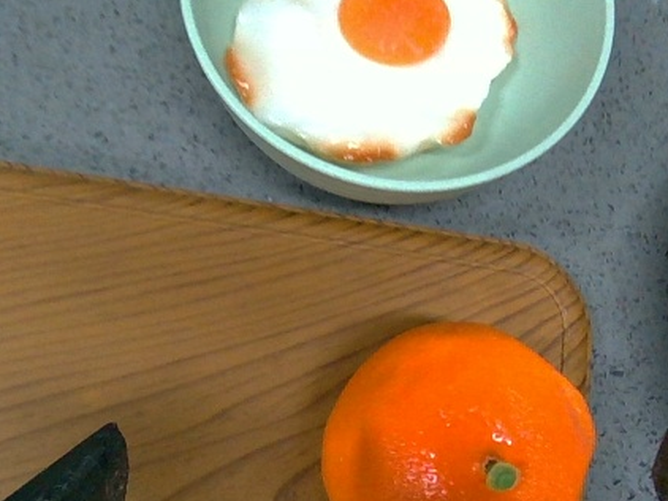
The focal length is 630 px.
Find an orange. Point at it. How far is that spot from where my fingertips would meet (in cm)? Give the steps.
Where the fingertips would meet: pixel (390, 451), depth: about 10.2 cm
Orange: pixel (458, 457), depth: about 15.3 cm
Ahead = object depth - fingertip depth = 15.3 - 10.2 = 5.1 cm
Right of the fingertips: about 2.2 cm
Down from the fingertips: about 1.1 cm
Distance = sqrt(ahead^2 + right^2 + down^2) = sqrt(5.1^2 + 2.2^2 + 1.1^2) = 5.7 cm
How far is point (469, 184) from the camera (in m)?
0.179
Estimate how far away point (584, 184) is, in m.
0.246
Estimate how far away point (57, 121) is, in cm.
22.8
